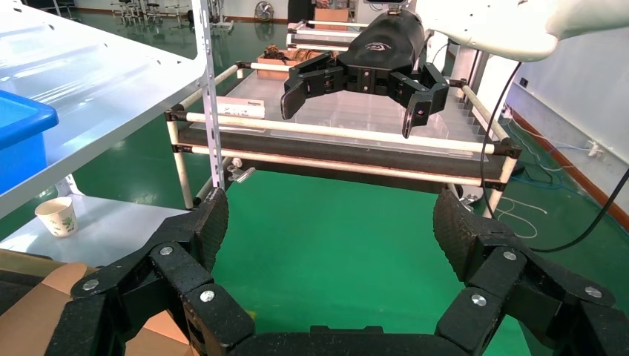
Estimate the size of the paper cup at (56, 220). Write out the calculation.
Physical size ≈ 9.0 cm
Edges: (51, 200), (61, 236)
Apparent size = √((61 - 51)² + (236 - 200)²) = 37 px
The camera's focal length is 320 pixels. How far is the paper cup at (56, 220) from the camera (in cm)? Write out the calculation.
Distance from the camera = focal length × physical size / apparent size = 320 × 9.0 / 37 = 77.8 cm
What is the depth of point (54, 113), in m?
0.301
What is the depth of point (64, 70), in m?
0.524
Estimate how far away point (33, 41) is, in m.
0.561
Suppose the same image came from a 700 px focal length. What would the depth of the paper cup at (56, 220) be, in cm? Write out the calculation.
Distance from the camera = focal length × physical size / apparent size = 700 × 9.0 / 37 = 170.3 cm
